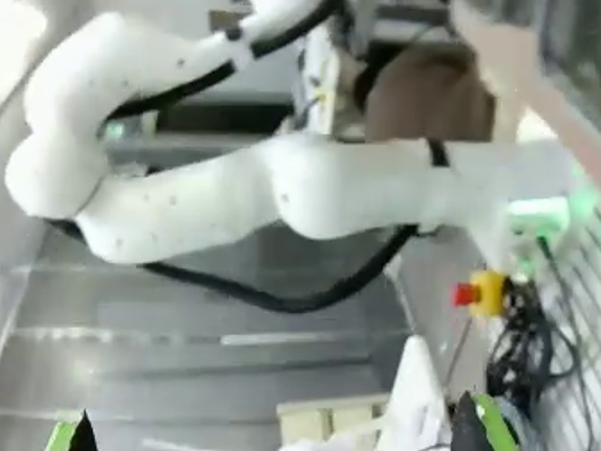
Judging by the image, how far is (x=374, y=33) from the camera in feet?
7.306

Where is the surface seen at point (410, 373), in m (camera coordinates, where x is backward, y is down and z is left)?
(-1.179, 0.271, -0.206)

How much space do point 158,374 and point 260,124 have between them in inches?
102.32

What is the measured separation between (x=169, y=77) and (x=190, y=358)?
10.593 feet

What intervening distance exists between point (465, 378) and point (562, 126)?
73.2 centimetres

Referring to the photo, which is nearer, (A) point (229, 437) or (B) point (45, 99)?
(B) point (45, 99)

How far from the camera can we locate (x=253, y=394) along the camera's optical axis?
3765 millimetres

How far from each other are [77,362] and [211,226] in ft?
10.142

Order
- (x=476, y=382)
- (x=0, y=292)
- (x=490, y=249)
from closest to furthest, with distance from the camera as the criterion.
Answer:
(x=490, y=249), (x=476, y=382), (x=0, y=292)

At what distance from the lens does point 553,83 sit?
466mm

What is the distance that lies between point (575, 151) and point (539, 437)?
48.6 cm

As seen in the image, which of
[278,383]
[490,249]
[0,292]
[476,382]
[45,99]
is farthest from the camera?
[278,383]

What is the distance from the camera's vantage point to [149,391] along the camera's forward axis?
11.849 ft

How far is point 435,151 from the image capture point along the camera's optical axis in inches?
32.63

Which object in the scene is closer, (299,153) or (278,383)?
(299,153)

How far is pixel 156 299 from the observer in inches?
157.16

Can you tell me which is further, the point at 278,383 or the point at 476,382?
the point at 278,383

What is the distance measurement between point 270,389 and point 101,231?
3.163 m

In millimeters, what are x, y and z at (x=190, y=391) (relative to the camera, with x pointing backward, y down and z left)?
(-3682, 961, 634)

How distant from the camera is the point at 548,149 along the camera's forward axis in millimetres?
850

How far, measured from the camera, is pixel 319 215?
0.794 m

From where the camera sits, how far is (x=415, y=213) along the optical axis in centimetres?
82.6

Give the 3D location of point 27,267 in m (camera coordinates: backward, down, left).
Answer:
(-3.799, 0.253, 1.683)
